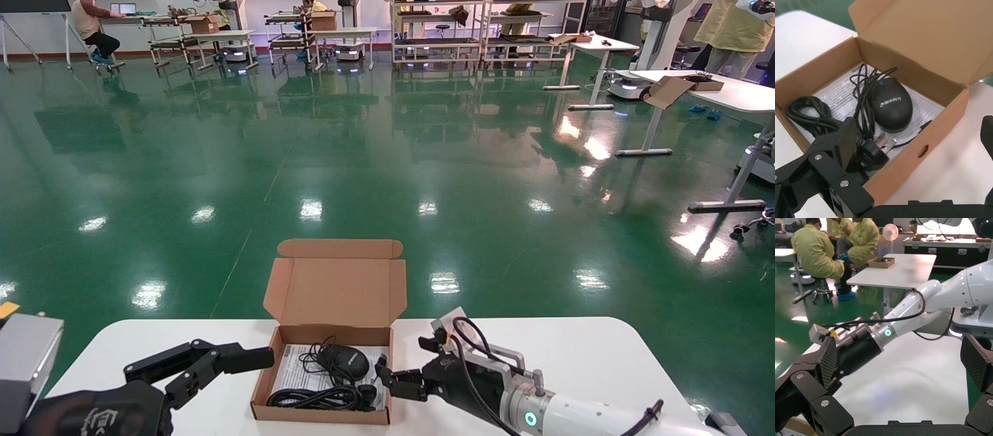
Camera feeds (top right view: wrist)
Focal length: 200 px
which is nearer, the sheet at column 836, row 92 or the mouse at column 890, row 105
the mouse

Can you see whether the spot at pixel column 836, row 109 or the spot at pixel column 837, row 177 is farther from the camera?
the spot at pixel column 836, row 109

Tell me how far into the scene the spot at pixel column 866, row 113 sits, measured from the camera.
29.0 centimetres

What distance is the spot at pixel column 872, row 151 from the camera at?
24.8 centimetres

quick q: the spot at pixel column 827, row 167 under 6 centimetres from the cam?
no

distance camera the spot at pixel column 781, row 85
33.9 centimetres

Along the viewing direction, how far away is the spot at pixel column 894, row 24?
34.5 centimetres

